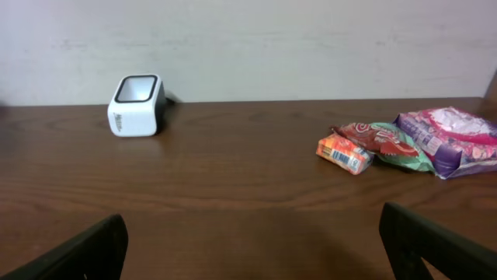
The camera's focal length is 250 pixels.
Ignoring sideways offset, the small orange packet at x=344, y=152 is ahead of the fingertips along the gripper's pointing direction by 26.2 cm.
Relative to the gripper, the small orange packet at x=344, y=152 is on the right.
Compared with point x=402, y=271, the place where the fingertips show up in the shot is higher.
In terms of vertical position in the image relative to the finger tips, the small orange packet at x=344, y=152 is further up.
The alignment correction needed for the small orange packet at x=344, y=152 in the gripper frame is 14.5 cm right and 10.4 cm down.
